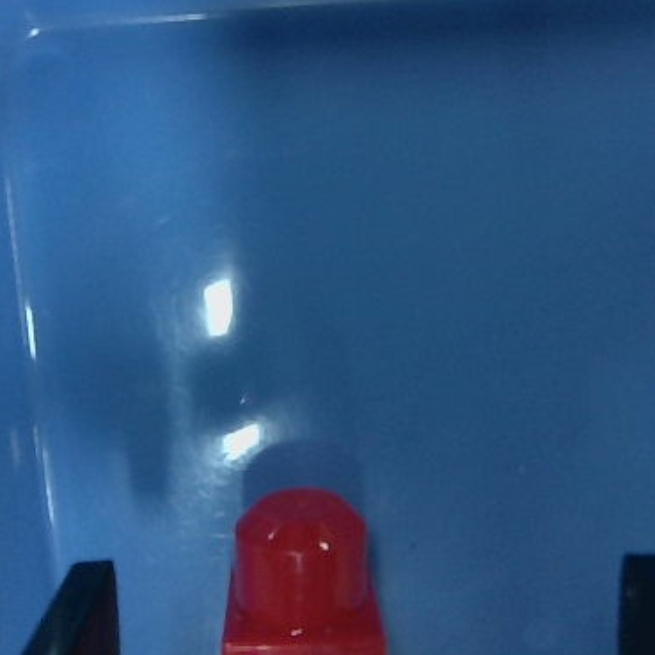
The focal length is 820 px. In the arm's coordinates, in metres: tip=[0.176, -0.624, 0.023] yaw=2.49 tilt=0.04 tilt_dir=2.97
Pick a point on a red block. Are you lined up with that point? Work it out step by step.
Red block: at (304, 639)
Spot straight below the gripper: (363, 575)
Offset right in the image ≈ -0.012 m
Offset up in the image ≈ -0.009 m
Image right, in the arm's axes = (cos(yaw), sin(yaw)) = (cos(2.49), sin(2.49)) = (-0.795, 0.606)
Image up, in the arm's axes = (-sin(yaw), cos(yaw)) = (-0.606, -0.795)
Move = offset right × image right + offset up × image up = -0.012 × (-0.795, 0.606) + (-0.009) × (-0.606, -0.795) = (0.015, 0.000) m
New position = tip + move = (0.176, -0.624) + (0.015, 0.000) = (0.191, -0.624) m
Distance to move = √(0.015² + 0.000²) = 0.015 m
Lined up (within 0.02 m)? 0.015 < 0.02, so yes
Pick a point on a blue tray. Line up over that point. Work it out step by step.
Blue tray: at (423, 187)
Spot straight below the gripper: (363, 575)
Offset right in the image ≈ 0.016 m
Offset up in the image ≈ 0.075 m
Image right, in the arm's axes = (cos(yaw), sin(yaw)) = (cos(2.49), sin(2.49)) = (-0.795, 0.606)
Image up, in the arm's axes = (-sin(yaw), cos(yaw)) = (-0.606, -0.795)
Move = offset right × image right + offset up × image up = 0.016 × (-0.795, 0.606) + 0.075 × (-0.606, -0.795) = (-0.058, -0.050) m
New position = tip + move = (0.176, -0.624) + (-0.058, -0.050) = (0.118, -0.674) m
Distance to move = √((-0.058)² + (-0.050)²) = 0.077 m
Lined up already (within 0.02 m)? 0.077 ≥ 0.02, so no
